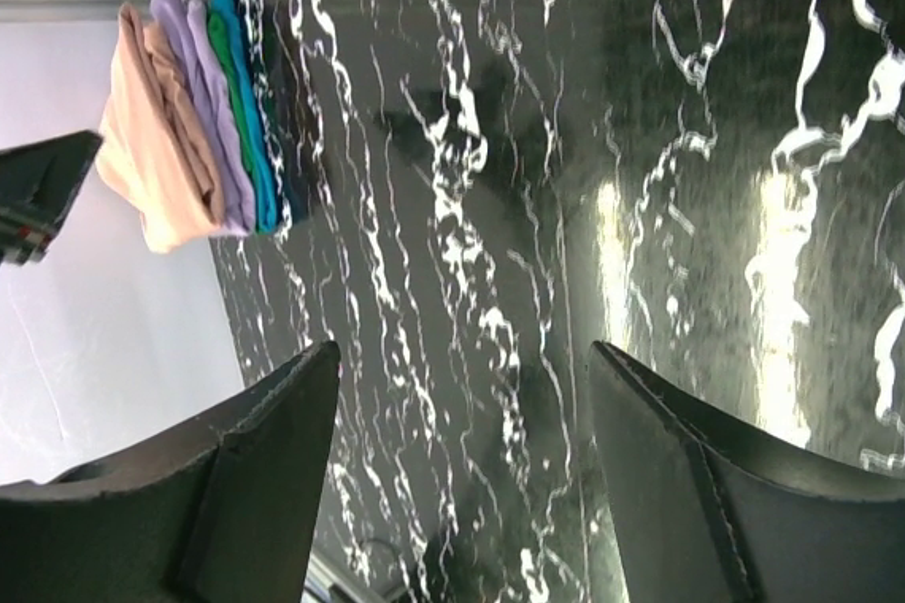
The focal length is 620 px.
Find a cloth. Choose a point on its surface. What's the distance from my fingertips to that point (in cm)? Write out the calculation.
Where the fingertips would meet: at (460, 351), depth ≈ 14.9 cm
Cloth: at (156, 161), depth ≈ 60.1 cm
Forward = object depth − fingertip depth = 60.1 − 14.9 = 45.2 cm
Right of the fingertips ≈ -30.2 cm
Down from the fingertips ≈ -12.6 cm
Straight-line distance = √(forward² + right² + down²) = √(45.2² + (-30.2)² + (-12.6)²) = 55.8 cm
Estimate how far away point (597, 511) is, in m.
0.390
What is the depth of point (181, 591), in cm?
6.8
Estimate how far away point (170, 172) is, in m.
0.588
